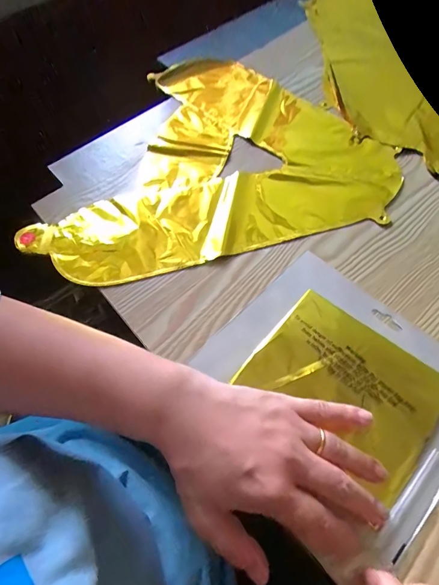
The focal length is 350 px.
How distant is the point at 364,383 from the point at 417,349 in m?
0.061

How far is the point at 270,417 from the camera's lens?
22.8cm

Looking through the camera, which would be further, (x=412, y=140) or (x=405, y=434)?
(x=412, y=140)

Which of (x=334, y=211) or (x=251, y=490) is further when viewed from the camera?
(x=334, y=211)

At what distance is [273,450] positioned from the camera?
8.31 inches

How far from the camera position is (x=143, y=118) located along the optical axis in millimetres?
472

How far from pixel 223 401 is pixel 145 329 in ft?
0.388

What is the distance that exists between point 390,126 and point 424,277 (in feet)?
0.731

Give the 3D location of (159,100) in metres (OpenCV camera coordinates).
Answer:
(-0.082, -0.263, 0.482)

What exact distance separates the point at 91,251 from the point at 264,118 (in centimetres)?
27.7

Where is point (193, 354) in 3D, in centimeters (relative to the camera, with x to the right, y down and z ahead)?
(-2.2, 5.2, 30.0)

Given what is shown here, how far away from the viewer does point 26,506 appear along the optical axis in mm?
198

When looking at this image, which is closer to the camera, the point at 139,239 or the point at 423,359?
the point at 423,359

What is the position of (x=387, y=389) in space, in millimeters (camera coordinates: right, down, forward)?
(132, 77, 277)

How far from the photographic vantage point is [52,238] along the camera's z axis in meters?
0.365

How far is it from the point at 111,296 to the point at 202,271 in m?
0.089

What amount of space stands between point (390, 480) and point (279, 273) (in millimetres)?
189

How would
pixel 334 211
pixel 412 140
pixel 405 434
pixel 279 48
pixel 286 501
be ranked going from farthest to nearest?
1. pixel 279 48
2. pixel 412 140
3. pixel 334 211
4. pixel 405 434
5. pixel 286 501

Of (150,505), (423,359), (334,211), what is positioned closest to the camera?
(423,359)

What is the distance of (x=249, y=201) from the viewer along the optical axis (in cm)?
37.4

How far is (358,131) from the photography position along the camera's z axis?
0.435m

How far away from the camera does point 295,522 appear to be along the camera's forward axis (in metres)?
0.203

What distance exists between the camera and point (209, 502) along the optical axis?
0.212 m
